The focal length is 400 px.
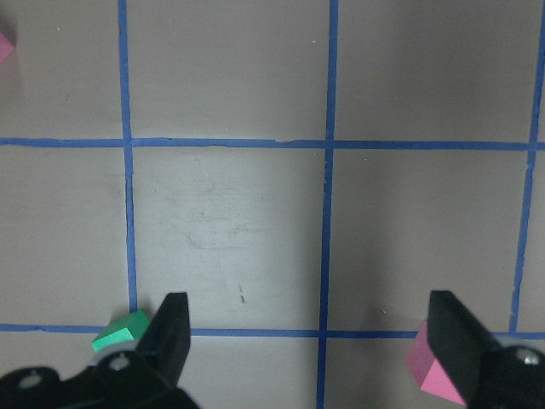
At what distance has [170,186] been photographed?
1.567ft

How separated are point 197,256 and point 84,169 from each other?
16.9 centimetres

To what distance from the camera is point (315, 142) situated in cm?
46.8

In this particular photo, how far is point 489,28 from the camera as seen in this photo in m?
0.447

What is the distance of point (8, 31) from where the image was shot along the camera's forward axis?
453mm

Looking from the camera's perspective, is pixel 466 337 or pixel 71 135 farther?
pixel 71 135

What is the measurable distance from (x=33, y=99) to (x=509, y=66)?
55.1cm

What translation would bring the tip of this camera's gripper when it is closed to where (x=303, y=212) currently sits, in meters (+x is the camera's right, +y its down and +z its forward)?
(0.018, -0.027, 0.321)

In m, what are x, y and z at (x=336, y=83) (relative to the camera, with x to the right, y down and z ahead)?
(0.066, -0.138, 0.458)

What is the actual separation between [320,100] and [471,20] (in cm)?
19.0

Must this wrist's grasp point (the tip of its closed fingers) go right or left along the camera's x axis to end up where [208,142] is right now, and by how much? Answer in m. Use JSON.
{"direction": "left", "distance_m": 0.095}

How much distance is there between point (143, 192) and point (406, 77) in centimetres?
33.7

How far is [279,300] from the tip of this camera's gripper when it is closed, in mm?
348

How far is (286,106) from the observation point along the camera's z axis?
1.517 feet

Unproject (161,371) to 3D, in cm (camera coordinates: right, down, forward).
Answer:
(-3.3, 4.6, 11.0)

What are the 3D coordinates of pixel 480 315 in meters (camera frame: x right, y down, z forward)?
(0.252, 0.141, 0.498)

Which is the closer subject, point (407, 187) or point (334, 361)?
point (407, 187)

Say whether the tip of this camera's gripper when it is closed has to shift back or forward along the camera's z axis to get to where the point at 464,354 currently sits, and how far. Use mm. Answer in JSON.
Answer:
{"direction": "back", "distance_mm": 44}

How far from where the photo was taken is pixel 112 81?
46.0 cm

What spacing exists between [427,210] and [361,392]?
24.9cm

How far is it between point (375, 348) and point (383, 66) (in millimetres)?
345

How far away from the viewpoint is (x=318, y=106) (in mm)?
462

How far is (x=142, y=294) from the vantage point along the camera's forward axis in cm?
49.8

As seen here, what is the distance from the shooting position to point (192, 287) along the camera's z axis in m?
0.496

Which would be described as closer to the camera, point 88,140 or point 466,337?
point 466,337
